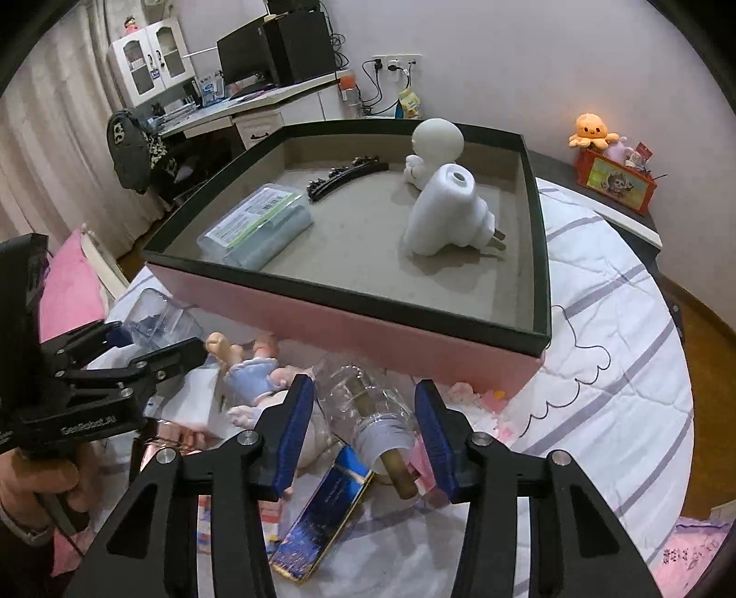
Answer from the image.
How far apart are the surface at (189, 172) and the surface at (162, 172) in real space, point to point, in cm? Leave out the unit.
18.6
Please report the distance between the lens and the surface at (189, 172). (in cm) Leave out the unit.
135.6
Which of the two, the surface at (162, 172) or the surface at (320, 429), is further from the camera?
surface at (162, 172)
The surface at (269, 359) or the surface at (325, 113), which one's closer?
surface at (269, 359)
is the surface at (336, 273) behind the surface at (332, 351) depth-wise
True or false?
true
Please give distance of the surface at (332, 351) from the surface at (325, 113). (in cm) Leave out the unit.
129.1
